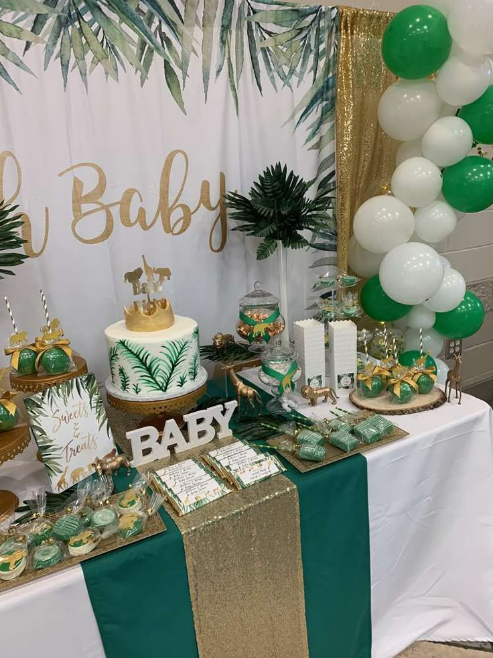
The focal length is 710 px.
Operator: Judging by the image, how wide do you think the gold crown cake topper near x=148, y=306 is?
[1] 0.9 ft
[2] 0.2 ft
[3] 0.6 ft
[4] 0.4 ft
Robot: [4]
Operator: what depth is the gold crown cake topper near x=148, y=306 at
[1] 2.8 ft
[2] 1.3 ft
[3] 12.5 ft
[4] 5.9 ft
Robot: [4]
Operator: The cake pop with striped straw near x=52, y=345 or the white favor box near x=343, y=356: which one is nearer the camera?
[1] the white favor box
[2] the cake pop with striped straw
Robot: [2]
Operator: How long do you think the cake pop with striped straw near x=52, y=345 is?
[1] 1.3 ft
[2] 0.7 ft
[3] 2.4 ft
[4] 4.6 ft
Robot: [2]
